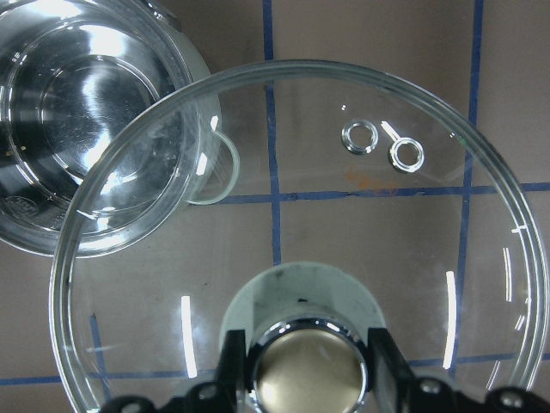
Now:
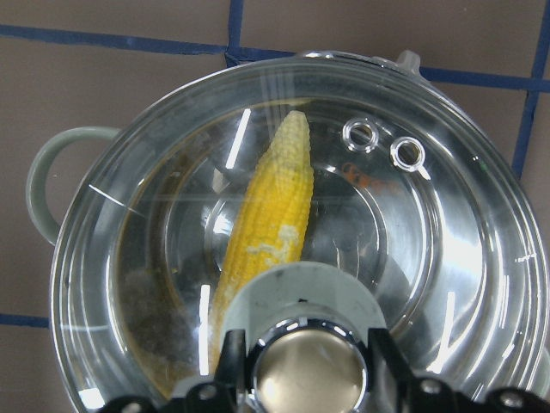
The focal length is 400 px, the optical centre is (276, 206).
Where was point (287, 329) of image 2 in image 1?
moved
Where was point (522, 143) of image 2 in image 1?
[266, 28]
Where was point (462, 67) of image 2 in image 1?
out of view
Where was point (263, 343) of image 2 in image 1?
moved
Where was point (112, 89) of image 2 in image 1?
out of view
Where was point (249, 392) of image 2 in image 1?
moved
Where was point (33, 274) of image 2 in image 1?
out of view
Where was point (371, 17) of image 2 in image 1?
out of view
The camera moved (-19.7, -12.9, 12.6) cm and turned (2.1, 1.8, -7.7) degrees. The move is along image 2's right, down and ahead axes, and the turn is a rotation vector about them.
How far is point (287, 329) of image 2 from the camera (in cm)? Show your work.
Match in image 1: it moved, so can't triangulate
Estimated depth ≈ 14.0 cm
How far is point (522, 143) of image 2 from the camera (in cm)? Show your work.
Match in image 1: (266, 28)
Lens distortion: small
Without the rotation = (266, 28) rotated by (-2.1, -1.8, 7.7) degrees = (276, 45)
Parallax in x = 276 − 522 = -246 px
Pixels from centre = 276 − 276 = 0 px
Depth = (focal length × move right − pixels from centre × move ahead) ÷ parallax = (400 × (-19.7) − 0 × 12.6) ÷ (-246) = (-7880 − 0) ÷ (-246) = -7880 ÷ (-246) = 32.0 cm
